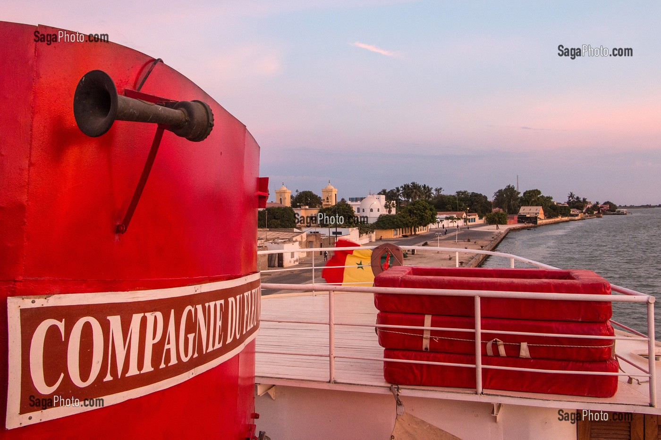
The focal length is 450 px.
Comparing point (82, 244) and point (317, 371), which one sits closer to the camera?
point (82, 244)

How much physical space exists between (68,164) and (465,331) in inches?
133

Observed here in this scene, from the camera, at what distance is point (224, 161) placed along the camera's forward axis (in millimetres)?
2799

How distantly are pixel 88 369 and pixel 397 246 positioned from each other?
6866 mm

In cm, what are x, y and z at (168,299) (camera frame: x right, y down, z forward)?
(-79, 39, 219)

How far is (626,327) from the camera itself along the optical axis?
4.41 metres

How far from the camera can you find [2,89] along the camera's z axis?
1688 mm

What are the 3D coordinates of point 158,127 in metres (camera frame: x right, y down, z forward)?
(-0.75, -0.40, 1.97)

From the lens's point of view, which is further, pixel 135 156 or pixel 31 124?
pixel 135 156

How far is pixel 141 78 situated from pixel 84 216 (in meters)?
0.71

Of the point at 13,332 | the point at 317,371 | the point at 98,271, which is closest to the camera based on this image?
the point at 13,332

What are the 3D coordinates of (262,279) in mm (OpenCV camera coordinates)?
(-5867, 5192, 39062)

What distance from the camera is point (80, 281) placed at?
72.6 inches

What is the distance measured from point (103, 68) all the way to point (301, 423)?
3680mm

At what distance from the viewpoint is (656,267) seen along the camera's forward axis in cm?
4891

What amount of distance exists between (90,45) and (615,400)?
176 inches

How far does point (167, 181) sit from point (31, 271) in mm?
747

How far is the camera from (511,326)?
12.7ft

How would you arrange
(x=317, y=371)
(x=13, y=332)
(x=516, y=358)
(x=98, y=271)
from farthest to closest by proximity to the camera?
1. (x=317, y=371)
2. (x=516, y=358)
3. (x=98, y=271)
4. (x=13, y=332)

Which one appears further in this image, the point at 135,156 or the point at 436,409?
the point at 436,409

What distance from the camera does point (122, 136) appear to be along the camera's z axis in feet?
6.62

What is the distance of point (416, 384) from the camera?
4.07 m

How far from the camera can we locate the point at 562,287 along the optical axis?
386 centimetres
